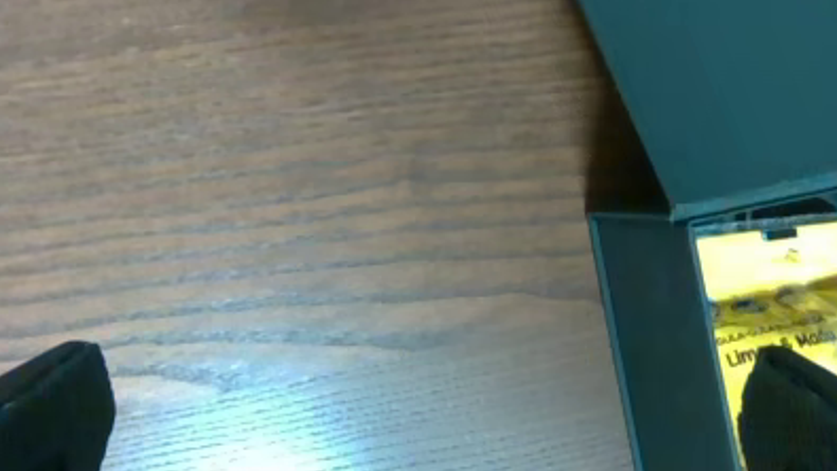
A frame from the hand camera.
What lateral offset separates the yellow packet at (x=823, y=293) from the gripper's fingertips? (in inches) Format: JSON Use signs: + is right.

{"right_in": 5.8}

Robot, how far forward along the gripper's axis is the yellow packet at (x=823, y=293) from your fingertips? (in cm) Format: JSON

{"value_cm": 12.8}

